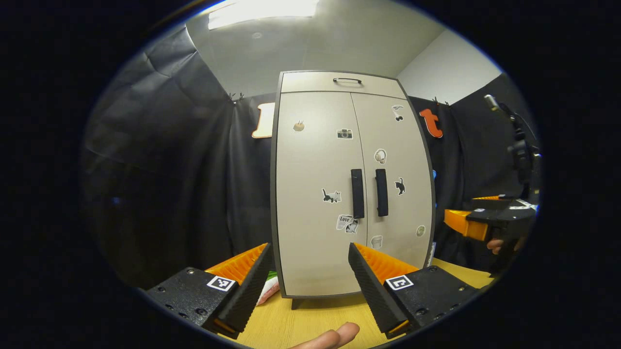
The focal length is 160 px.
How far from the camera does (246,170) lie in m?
0.84

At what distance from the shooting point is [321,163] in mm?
412

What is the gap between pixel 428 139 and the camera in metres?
0.76

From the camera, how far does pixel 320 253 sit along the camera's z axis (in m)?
0.38

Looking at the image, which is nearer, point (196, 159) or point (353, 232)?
point (353, 232)

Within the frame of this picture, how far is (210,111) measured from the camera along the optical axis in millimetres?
620

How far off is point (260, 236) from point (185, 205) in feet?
1.56

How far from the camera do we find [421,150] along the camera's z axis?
418mm

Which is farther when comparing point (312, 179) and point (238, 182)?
point (238, 182)

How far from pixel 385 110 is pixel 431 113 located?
28.76 inches

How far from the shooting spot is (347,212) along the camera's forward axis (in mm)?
392

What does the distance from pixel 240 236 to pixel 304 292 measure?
1.912 feet

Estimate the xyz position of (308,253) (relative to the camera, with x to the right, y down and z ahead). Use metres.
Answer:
(-0.004, 0.237, 0.375)

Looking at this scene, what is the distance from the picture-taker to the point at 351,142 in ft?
1.39

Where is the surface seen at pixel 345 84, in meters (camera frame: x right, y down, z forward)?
(0.133, -0.394, 0.472)

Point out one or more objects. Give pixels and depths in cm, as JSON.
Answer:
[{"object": "shoe cabinet", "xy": [351, 183], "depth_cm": 37.7}]

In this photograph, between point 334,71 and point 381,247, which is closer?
point 381,247

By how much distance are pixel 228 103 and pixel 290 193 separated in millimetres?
859
